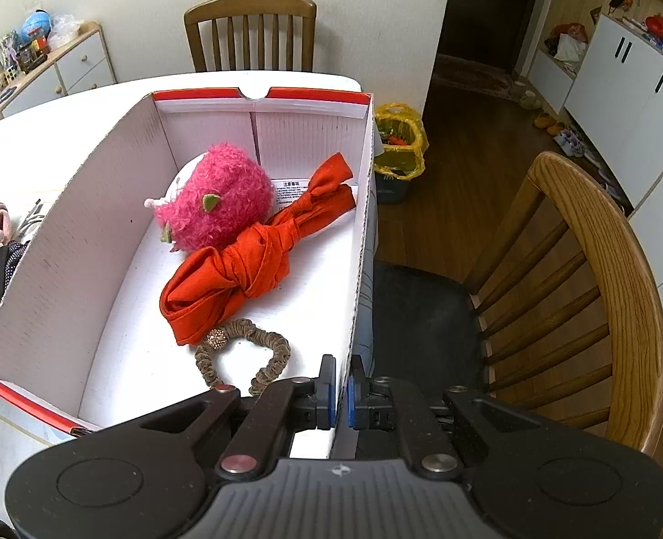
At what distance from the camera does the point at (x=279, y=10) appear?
Approximately 0.8 meters.
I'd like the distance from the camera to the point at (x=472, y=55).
I'd say 2.2 meters.
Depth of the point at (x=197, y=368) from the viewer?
The point at (x=197, y=368) sits about 0.2 meters away.
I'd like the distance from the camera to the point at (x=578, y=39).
1.6 meters or so.
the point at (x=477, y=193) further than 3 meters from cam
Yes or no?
no
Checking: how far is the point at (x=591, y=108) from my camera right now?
About 1.5 meters.
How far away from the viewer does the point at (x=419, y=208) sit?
The depth is 1.3 meters.
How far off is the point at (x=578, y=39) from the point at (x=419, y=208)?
approx 2.1 meters
